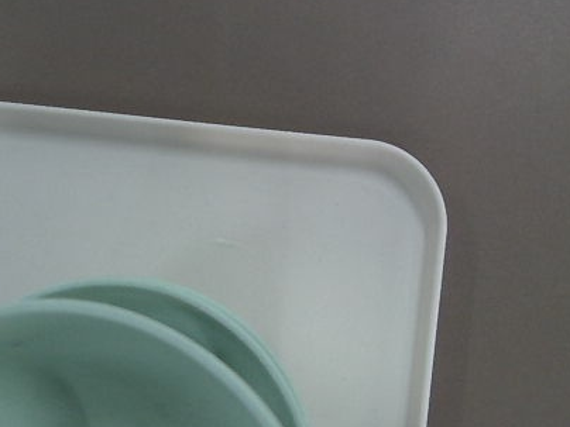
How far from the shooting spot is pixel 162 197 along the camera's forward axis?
0.919 feet

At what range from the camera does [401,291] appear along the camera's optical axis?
27.1cm

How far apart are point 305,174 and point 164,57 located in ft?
0.266

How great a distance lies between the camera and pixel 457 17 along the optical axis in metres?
0.281

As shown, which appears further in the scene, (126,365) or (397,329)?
(397,329)

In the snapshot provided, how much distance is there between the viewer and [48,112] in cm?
28.3

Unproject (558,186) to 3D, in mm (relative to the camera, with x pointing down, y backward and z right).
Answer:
(-11, -273, 113)

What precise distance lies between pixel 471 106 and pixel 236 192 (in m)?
0.106

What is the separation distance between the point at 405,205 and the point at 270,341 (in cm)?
8.1

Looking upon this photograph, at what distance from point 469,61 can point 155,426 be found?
193 millimetres

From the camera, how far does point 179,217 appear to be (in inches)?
10.98

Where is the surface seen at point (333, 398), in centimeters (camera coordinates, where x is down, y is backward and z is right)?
(7.7, -26.9, 2.0)

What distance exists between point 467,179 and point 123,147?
148 mm

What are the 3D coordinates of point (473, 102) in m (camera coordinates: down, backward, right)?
(-0.047, -0.278, 0.079)

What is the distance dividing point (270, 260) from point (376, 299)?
0.155 feet

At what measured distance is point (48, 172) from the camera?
284 millimetres

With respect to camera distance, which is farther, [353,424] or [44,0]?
[44,0]

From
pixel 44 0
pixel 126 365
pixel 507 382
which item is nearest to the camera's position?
pixel 126 365

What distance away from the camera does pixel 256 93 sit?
0.928 ft

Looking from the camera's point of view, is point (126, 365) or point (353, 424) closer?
point (126, 365)

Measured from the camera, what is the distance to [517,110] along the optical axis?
27.6cm

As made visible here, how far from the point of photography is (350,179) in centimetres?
27.6

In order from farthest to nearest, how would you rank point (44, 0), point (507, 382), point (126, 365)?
point (44, 0)
point (507, 382)
point (126, 365)
